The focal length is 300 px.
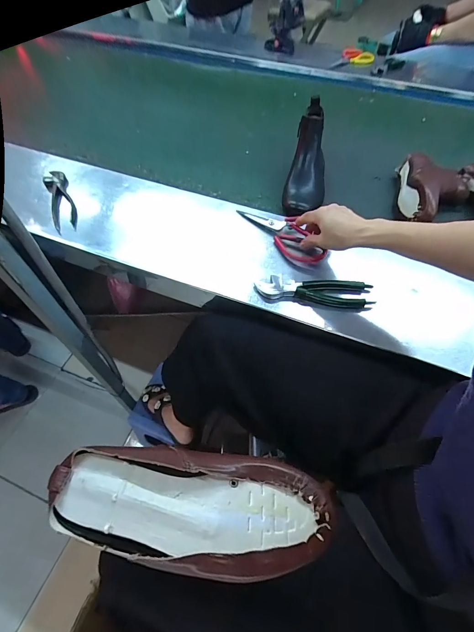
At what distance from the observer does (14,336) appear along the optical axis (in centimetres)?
124.0

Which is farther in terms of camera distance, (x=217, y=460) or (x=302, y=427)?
(x=302, y=427)

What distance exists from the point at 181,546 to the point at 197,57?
139.6 cm

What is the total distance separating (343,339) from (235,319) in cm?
17.4

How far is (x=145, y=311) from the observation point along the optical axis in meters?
1.338

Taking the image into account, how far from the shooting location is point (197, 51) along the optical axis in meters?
1.089

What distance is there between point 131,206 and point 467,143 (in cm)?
115.2

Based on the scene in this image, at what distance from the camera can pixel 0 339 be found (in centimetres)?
121.0

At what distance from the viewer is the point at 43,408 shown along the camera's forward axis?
1175mm

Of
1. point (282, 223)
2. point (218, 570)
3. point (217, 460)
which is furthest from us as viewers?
point (282, 223)

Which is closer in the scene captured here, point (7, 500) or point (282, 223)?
point (282, 223)

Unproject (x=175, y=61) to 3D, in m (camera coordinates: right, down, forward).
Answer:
(-0.228, -0.937, 1.123)

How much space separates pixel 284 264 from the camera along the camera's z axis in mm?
547

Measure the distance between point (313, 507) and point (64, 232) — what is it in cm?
60.8

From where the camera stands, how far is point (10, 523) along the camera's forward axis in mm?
990

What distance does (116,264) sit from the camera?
56.2 cm

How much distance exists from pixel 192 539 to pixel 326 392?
0.957 feet

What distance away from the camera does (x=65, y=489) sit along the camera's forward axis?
25.1 cm

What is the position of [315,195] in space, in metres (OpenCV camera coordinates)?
(0.158, -0.243, 0.616)

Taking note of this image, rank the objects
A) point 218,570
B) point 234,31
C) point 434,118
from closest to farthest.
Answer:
point 218,570 → point 434,118 → point 234,31

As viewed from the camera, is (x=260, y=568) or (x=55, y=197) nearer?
(x=260, y=568)

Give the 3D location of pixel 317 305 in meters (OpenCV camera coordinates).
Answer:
(0.132, -0.017, 0.501)

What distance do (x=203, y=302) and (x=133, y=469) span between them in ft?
1.059
